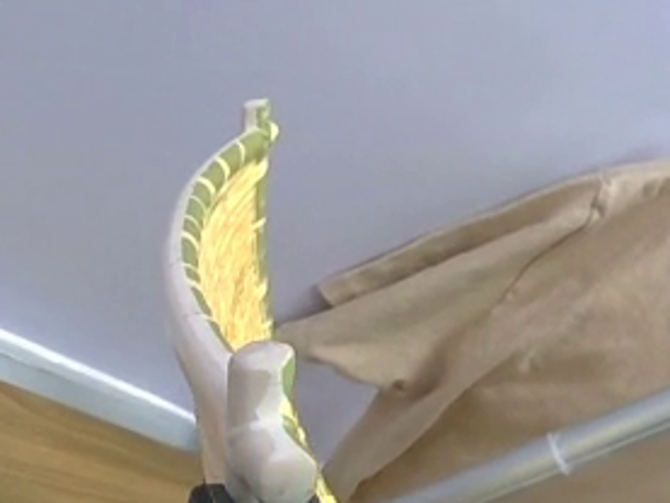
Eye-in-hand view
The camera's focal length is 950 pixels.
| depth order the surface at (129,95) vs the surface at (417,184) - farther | The surface at (417,184). |
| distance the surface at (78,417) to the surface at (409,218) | 23.9 cm. |
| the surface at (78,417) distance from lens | 58.0 cm. |
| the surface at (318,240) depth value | 57.9 cm. |
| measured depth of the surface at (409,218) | 58.3 cm. |
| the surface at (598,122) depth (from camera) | 55.1 cm. |
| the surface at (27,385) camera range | 56.0 cm. |
